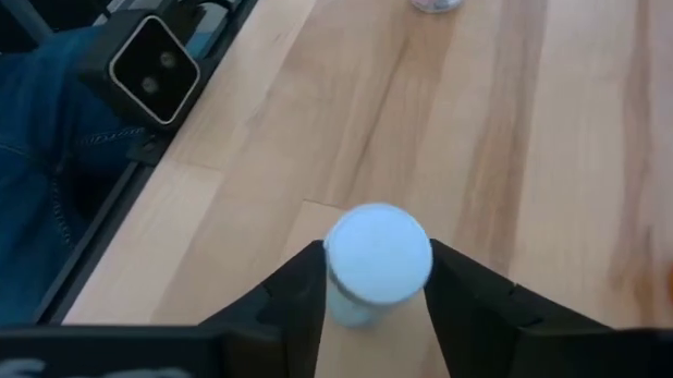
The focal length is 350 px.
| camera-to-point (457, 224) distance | 0.147 m |
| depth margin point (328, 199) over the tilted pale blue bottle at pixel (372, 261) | 0.080 m |
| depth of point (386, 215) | 0.090 m |
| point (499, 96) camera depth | 0.173 m |
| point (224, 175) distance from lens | 0.183 m |
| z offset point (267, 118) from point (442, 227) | 0.048 m |
